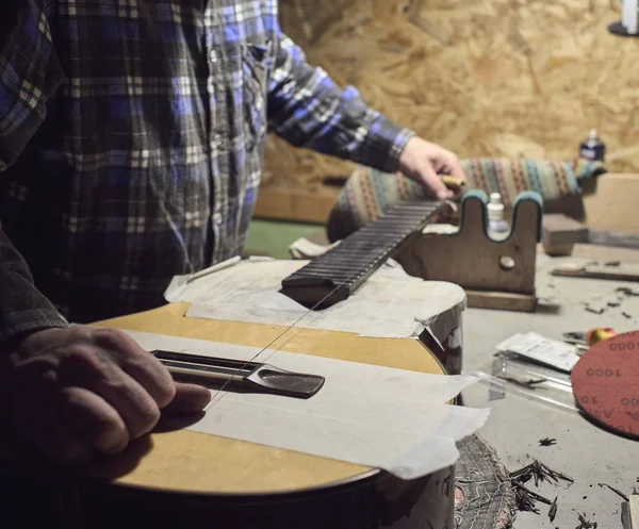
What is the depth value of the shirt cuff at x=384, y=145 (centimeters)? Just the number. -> 192.1
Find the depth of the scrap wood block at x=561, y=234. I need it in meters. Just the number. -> 2.087
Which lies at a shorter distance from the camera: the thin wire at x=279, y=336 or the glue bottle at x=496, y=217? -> thin wire
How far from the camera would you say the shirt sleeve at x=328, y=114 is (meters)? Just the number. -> 1.934
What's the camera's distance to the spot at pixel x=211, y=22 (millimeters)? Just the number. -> 1688
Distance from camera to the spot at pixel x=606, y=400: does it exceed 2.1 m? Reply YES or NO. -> NO
